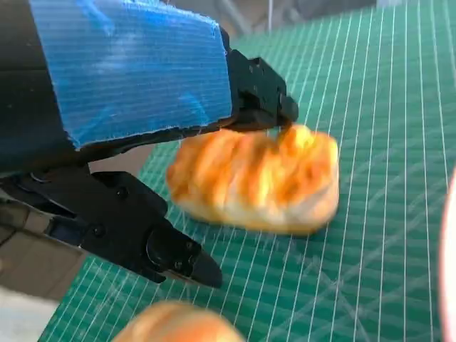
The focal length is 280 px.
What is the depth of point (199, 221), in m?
0.197
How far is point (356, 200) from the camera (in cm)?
16.2
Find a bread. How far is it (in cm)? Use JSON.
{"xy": [254, 181], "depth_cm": 14.6}
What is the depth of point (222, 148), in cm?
16.4
